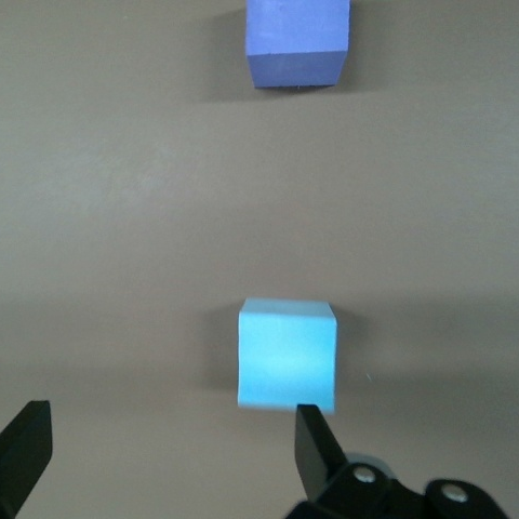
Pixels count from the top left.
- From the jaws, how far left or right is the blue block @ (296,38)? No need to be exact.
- right by 7 cm
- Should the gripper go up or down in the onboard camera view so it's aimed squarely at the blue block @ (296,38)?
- up
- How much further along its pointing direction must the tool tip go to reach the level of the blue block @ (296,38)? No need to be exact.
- 10 cm
